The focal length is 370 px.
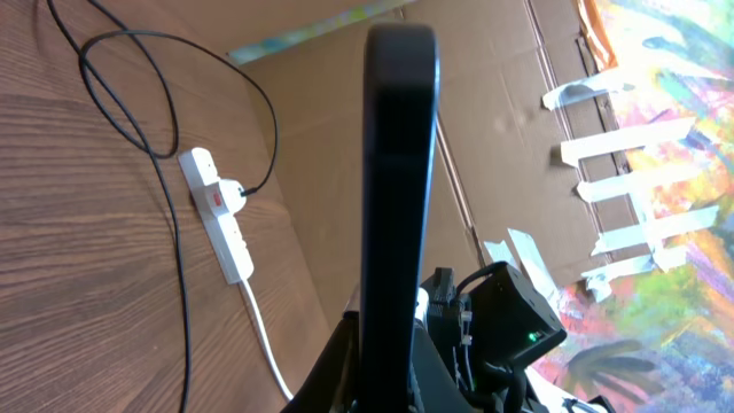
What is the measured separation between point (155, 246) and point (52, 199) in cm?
12.2

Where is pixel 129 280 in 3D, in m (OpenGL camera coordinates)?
(-0.235, -0.072, -0.363)

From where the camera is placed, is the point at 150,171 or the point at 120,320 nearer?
the point at 120,320

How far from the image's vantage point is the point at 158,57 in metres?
0.567

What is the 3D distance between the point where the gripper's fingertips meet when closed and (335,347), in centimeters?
2.1

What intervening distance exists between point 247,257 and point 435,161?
0.551 metres

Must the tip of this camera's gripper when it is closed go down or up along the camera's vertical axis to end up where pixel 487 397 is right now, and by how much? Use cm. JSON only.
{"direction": "down", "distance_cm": 7.7}

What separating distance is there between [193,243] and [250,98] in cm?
58.4

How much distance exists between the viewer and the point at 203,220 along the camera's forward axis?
53.3 centimetres

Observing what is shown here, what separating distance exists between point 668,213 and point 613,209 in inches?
5.52

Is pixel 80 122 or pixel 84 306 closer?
pixel 84 306

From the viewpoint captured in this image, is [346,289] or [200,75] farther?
[346,289]

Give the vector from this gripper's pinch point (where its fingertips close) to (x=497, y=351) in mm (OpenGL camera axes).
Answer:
(92, -69, -167)

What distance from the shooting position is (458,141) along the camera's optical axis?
945 millimetres

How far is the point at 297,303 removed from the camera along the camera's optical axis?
80.6 cm

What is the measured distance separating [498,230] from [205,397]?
76.3cm

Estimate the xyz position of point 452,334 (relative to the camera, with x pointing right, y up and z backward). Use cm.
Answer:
(4.4, -6.7, -19.6)

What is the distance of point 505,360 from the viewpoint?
268 millimetres

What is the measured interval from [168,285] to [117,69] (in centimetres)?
27.4

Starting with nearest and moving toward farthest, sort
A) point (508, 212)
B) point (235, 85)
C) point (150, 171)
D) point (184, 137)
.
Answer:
point (150, 171) < point (184, 137) < point (235, 85) < point (508, 212)

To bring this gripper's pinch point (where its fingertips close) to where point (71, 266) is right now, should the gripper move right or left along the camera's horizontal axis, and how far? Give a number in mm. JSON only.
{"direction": "left", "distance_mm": 246}

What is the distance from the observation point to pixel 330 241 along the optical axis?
97.8 centimetres

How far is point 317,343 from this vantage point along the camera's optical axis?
2.771 feet

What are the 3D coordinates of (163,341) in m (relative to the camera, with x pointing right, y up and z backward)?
(-0.211, -0.139, -0.381)

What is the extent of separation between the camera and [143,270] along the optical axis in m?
0.388

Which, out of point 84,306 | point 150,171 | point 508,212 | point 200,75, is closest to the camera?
point 84,306

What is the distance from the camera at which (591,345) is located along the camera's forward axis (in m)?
0.973
